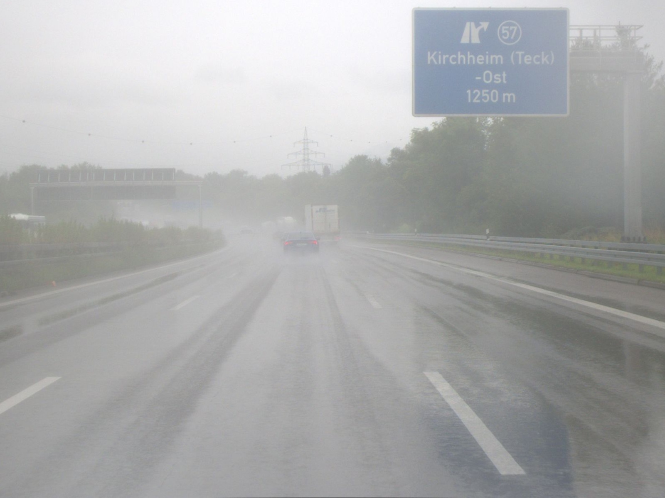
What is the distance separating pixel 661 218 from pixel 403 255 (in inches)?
355

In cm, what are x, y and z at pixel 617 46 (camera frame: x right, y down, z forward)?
(986, -695, 4922)

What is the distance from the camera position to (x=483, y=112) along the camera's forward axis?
4965 centimetres

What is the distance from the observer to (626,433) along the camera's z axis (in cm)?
4955

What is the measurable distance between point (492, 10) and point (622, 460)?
16.2 m

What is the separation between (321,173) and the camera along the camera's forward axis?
1965 inches

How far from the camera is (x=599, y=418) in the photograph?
163 ft

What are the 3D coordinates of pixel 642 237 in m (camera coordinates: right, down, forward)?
(10.76, -0.40, 49.42)

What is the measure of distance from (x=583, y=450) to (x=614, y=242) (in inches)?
289

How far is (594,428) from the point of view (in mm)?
49773

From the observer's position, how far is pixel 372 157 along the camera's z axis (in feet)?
164

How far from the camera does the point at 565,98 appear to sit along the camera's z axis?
4973 cm

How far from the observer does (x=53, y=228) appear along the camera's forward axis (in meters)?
43.7

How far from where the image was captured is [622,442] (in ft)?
163

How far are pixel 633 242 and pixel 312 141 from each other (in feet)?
38.3

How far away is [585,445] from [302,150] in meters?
14.3

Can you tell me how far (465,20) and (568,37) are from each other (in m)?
3.63

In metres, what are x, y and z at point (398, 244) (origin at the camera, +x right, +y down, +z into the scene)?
(2.34, -0.15, 50.12)
